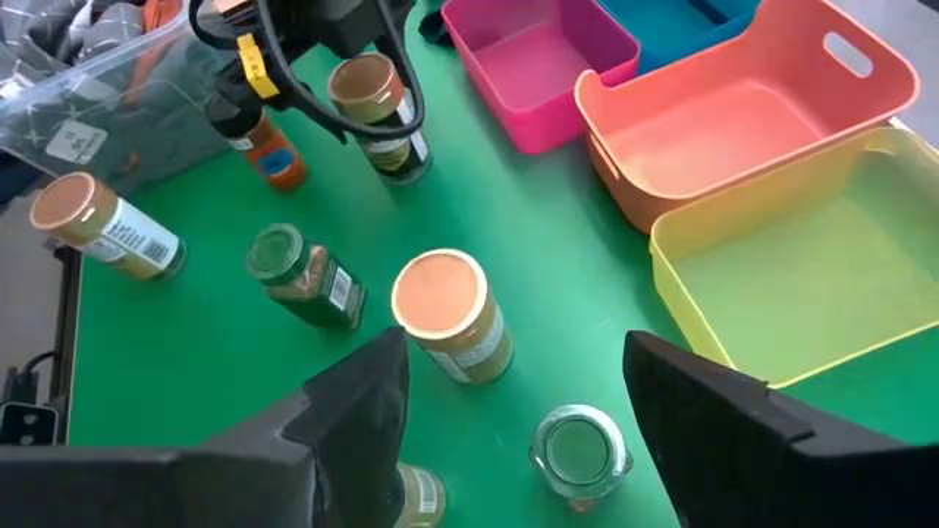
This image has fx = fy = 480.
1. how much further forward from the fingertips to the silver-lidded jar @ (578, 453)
Approximately 8.6 centimetres
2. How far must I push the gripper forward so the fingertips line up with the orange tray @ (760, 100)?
Approximately 35.2 centimetres
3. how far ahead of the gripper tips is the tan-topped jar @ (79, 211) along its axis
Approximately 28.2 centimetres
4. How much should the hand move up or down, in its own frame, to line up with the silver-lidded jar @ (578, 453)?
Down 10.8 centimetres
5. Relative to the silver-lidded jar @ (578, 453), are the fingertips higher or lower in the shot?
Higher
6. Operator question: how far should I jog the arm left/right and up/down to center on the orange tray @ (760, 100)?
Right 24.2 centimetres and up 4.6 centimetres
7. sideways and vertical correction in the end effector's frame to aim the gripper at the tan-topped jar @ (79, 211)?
Left 33.3 centimetres and down 3.8 centimetres
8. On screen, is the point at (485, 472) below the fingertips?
Yes
